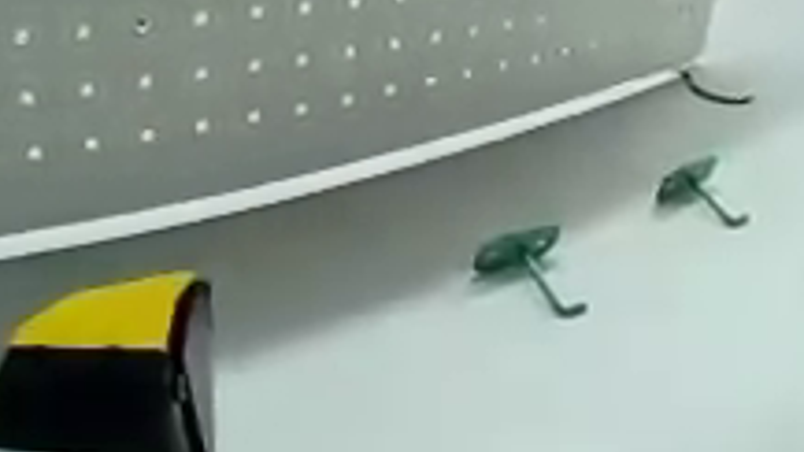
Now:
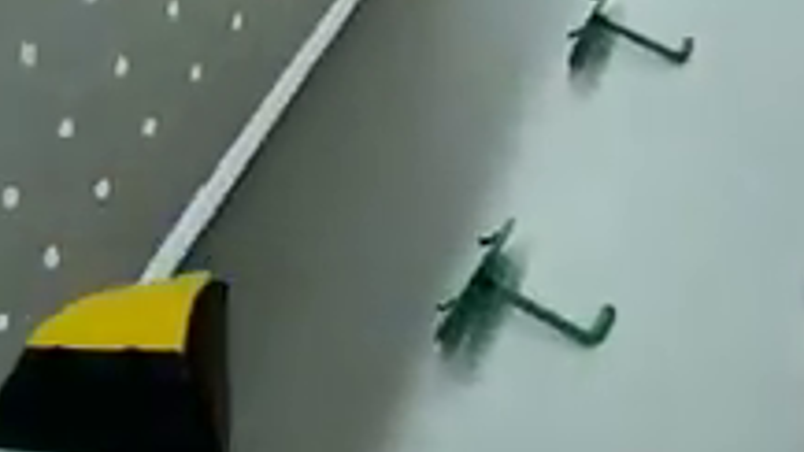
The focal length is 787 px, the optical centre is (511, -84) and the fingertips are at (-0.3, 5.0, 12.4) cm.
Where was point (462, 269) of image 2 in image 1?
[508, 230]
